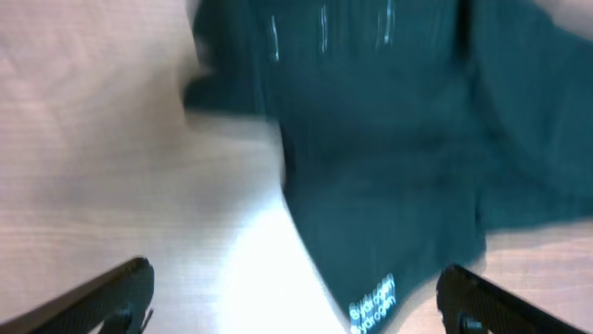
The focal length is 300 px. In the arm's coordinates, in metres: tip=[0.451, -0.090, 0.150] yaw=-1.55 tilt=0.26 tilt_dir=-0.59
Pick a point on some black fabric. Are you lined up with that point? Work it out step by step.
Black fabric: pixel (424, 94)
Spot straight below the gripper: (267, 163)
Gap right in the picture ≈ 0.130 m
Gap up in the picture ≈ 0.056 m
Picture right, in the arm's axes = (cos(yaw), sin(yaw)) = (cos(-1.55), sin(-1.55)) = (0.021, -1.000)
Picture up, in the arm's axes = (-sin(yaw), cos(yaw)) = (1.000, 0.021)
Move = gap right × picture right + gap up × picture up = 0.130 × (0.021, -1.000) + 0.056 × (1.000, 0.021) = (0.059, -0.129) m
Target = tip + move = (0.451, -0.090) + (0.059, -0.129) = (0.510, -0.219) m
Length of the move = √(0.059² + (-0.129)²) = 0.142 m
Lined up (within 0.02 m)? 0.142 ≥ 0.02, so no
